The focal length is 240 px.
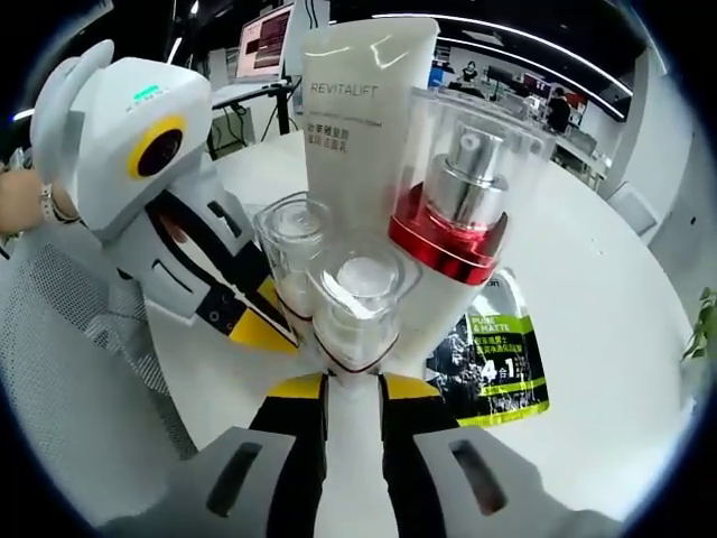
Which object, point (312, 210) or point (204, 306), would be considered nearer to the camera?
point (312, 210)

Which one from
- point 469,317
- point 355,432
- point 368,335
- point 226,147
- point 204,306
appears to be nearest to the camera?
point 368,335

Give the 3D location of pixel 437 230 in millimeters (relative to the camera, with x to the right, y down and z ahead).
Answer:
(24, -12, 66)

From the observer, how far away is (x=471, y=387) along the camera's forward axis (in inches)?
5.80

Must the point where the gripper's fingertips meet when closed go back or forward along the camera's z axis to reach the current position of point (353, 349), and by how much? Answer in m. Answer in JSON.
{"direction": "back", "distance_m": 0.048}

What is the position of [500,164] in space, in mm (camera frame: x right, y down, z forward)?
(38, -28, 50)

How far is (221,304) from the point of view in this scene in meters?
0.110

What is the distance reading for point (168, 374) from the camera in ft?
0.457

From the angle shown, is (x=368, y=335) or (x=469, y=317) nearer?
(x=368, y=335)

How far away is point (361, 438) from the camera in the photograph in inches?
5.03

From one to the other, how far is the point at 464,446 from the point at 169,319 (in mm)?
243

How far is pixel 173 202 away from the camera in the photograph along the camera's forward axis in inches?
3.84

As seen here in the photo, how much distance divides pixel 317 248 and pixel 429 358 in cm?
13.5

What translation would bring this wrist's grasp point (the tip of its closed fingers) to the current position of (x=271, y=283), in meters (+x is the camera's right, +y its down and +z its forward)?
(-0.062, -0.048, 0.010)

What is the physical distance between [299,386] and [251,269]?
0.074 meters

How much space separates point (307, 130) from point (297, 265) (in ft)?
0.185

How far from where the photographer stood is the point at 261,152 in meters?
0.414

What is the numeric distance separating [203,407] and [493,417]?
0.218 m

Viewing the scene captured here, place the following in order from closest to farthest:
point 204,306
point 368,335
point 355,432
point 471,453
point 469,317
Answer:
point 471,453
point 368,335
point 204,306
point 355,432
point 469,317

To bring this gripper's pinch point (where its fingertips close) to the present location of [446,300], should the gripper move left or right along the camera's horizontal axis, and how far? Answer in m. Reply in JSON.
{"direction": "right", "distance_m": 0.019}

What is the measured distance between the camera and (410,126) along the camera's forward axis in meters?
0.061

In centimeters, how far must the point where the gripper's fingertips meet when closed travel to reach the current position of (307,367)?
5.9

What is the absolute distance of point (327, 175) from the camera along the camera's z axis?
90 mm

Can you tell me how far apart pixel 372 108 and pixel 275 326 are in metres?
0.119

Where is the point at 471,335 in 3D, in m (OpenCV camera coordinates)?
(0.096, 0.054, 0.174)

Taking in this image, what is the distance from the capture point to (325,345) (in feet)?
0.281

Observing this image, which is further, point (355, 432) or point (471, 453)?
point (355, 432)
